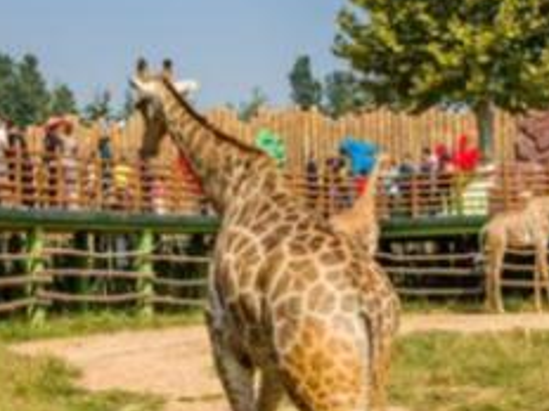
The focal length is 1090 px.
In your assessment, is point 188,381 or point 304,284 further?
point 188,381

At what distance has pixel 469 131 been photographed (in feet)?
99.0

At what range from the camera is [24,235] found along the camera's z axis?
21.0 metres

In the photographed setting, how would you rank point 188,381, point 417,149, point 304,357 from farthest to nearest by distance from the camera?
point 417,149 > point 188,381 > point 304,357

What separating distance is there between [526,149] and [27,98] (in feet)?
140

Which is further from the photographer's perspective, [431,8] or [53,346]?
[431,8]

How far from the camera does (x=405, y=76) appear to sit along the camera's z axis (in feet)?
86.0

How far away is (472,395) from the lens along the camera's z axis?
11.5 m

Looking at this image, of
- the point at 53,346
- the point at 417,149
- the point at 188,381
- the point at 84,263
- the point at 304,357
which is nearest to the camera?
the point at 304,357

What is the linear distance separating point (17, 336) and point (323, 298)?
1365cm

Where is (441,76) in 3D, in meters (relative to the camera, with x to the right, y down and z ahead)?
(3.86, -2.98, 25.03)

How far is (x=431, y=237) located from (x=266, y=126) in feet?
21.6

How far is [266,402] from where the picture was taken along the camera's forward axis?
606 centimetres

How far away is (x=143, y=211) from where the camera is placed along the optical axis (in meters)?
21.4

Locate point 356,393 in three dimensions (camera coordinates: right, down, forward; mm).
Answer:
(372, 852, 4943)

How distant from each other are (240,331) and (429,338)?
10308mm

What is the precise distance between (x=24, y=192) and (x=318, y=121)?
471 inches

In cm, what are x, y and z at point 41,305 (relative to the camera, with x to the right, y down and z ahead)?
(-424, 183, 2028)

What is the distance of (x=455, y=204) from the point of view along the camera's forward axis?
77.1ft

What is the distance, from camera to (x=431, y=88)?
25419 mm

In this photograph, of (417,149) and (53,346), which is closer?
(53,346)

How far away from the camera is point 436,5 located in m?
25.4

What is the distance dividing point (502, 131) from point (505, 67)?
5370 millimetres
